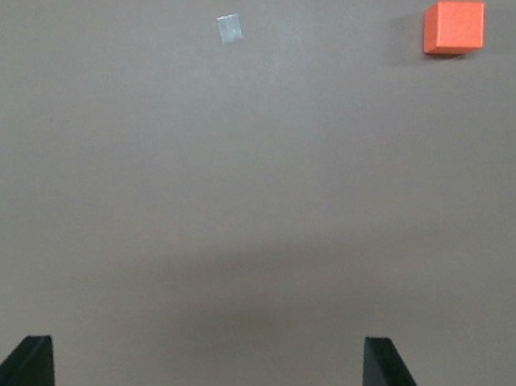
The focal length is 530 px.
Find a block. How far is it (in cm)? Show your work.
Location: (454, 20)
Opposite edges: (424, 27), (484, 27)
Apparent size = 484 - 424 = 60 px
True size ≈ 6.1 cm
Depth = focal length · true size / apparent size = 530 · 6.1 / 60 = 53.9 cm
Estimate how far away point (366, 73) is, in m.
0.60
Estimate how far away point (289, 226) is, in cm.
61.3
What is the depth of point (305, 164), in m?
0.61
